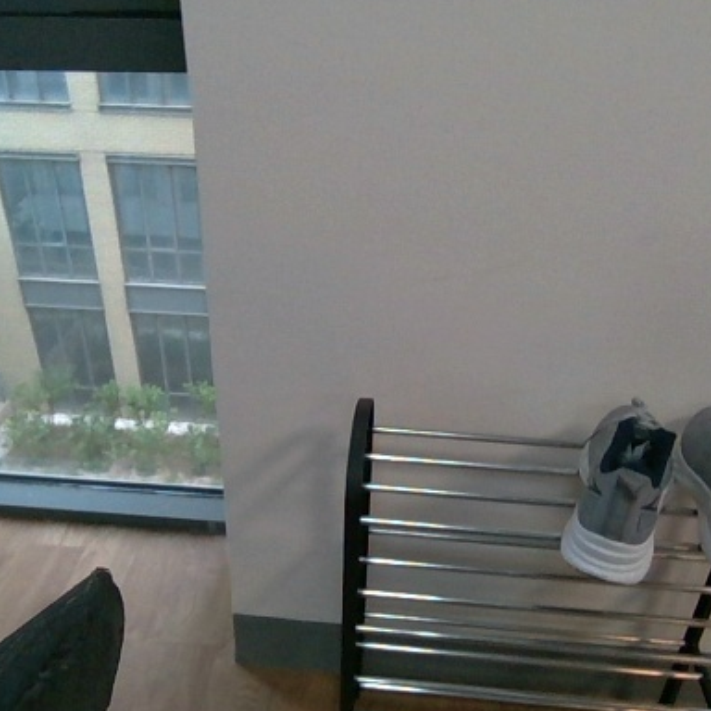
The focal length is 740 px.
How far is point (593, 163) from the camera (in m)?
0.672
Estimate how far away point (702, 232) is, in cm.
69.5
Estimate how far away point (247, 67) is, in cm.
65.9
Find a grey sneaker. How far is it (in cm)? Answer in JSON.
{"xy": [606, 543], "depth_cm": 70.2}
